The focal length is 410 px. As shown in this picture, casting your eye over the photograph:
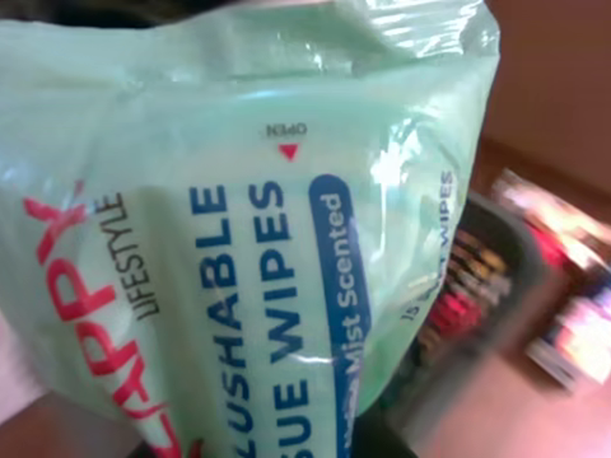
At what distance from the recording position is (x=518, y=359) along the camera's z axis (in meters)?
0.638

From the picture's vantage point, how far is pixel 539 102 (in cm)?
93.5

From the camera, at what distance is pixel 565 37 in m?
0.837

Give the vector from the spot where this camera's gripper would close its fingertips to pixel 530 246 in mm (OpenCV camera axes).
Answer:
(224, -17, 318)

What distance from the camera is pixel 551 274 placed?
2.471 feet

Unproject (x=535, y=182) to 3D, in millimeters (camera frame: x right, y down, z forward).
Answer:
(499, -101, 928)

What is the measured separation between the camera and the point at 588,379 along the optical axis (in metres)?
0.624

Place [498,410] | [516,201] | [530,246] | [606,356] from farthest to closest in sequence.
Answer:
1. [516,201]
2. [606,356]
3. [498,410]
4. [530,246]

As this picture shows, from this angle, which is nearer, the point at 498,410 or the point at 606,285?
the point at 498,410

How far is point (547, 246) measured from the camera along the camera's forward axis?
0.766m

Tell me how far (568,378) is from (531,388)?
5.1 cm

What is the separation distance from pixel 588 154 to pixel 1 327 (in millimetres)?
1094

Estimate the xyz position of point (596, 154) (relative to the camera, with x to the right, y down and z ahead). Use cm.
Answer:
(61.4, -15.8, 90.8)

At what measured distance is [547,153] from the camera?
3.200 feet

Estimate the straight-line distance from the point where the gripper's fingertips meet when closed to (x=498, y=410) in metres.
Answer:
0.600

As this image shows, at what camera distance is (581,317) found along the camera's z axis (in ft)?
2.034

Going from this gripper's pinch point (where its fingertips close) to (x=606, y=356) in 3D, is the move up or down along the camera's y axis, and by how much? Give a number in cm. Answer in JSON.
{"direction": "down", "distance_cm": 16.1}

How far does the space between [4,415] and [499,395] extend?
2.225 feet

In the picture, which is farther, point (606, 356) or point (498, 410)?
point (606, 356)

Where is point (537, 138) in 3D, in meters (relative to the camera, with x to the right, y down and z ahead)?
(0.530, -0.209, 0.976)

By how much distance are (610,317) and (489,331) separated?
1.321 feet

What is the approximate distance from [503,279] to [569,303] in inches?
15.36

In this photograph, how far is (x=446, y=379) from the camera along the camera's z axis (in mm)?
328

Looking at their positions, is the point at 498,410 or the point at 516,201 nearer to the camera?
the point at 498,410

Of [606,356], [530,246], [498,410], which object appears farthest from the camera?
[606,356]

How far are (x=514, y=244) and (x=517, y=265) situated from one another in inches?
0.95
